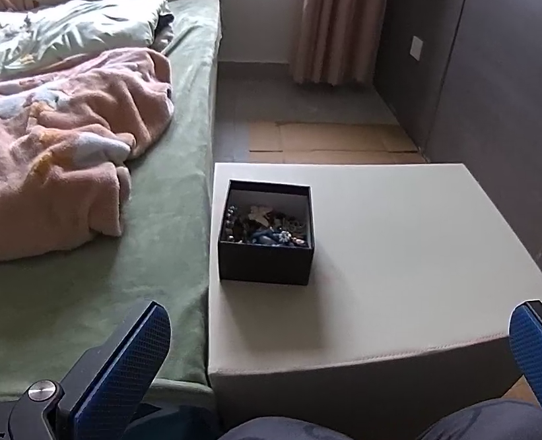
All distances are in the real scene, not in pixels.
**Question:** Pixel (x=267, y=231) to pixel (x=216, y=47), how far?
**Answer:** 89.4 centimetres

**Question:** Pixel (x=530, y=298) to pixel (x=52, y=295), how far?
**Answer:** 57.7 centimetres

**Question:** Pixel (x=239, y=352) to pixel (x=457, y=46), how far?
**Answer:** 125.4 centimetres

